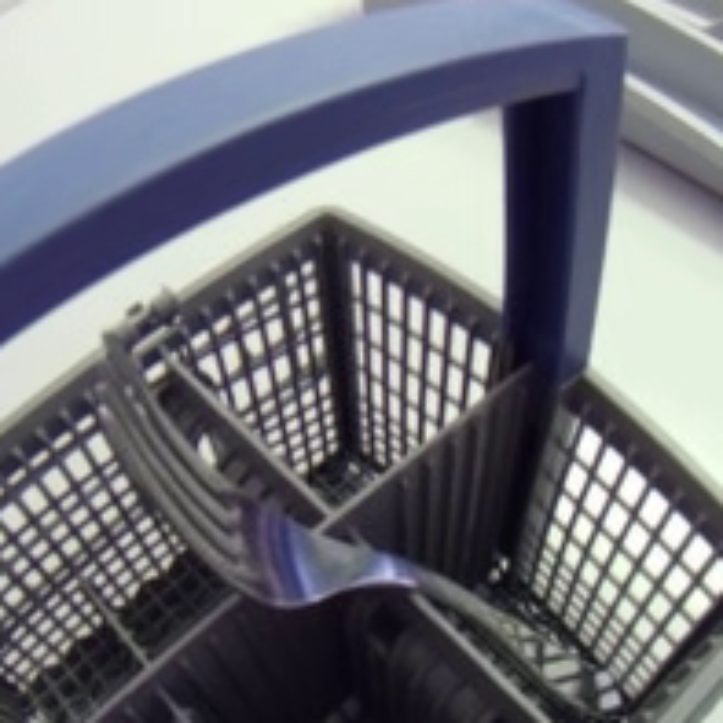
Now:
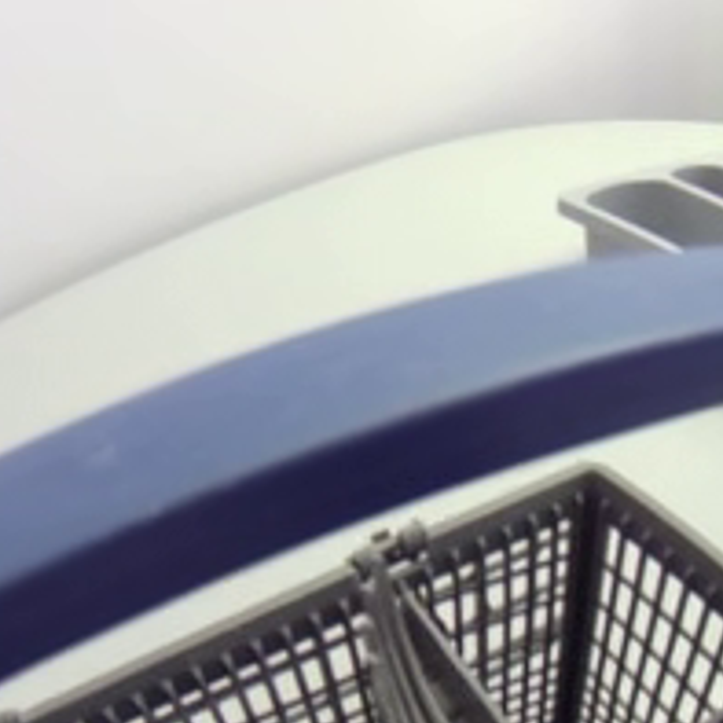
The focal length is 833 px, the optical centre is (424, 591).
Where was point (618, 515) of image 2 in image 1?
[355, 250]
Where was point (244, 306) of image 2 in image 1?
[25, 96]
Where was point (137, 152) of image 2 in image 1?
out of view
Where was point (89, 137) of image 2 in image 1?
out of view
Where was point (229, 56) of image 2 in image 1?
out of view
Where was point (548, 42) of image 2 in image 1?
out of view
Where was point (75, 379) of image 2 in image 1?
out of view
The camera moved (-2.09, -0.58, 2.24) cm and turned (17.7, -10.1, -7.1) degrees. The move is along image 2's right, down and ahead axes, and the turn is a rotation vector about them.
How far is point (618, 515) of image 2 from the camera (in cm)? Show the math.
Match in image 1: (355, 250)
Lens distortion: too large to triangulate
Depth ≈ 20.4 cm
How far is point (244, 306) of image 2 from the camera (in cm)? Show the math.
Match in image 1: (25, 96)
Lens distortion: too large to triangulate
Depth ≈ 51.1 cm
